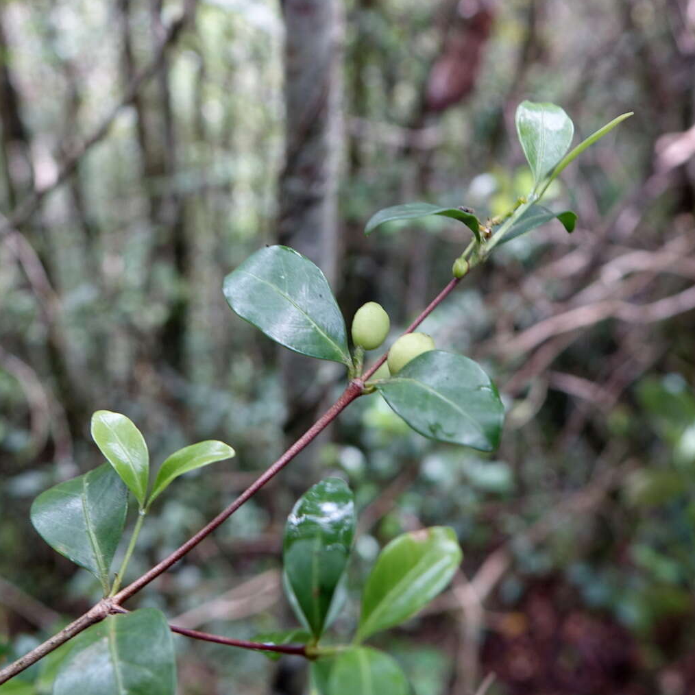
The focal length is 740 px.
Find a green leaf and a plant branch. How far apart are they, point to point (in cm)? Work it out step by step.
Green leaf: at (319, 551), depth ≈ 17.7 cm
Plant branch: at (240, 642), depth ≈ 17.4 cm
Offset across the image ≈ 2.7 cm
Depth offset = 17.7 − 17.4 = 0.3 cm
Total distance = √(offset across the image² + depth offset²) = √(2.7² + 0.3²) = 2.7 cm
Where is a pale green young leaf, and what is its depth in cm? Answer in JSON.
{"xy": [123, 449], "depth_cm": 18.4}
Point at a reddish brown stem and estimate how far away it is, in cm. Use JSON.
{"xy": [249, 492], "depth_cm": 17.5}
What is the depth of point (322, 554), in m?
0.18
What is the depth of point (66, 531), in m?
0.18
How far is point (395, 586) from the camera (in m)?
0.18
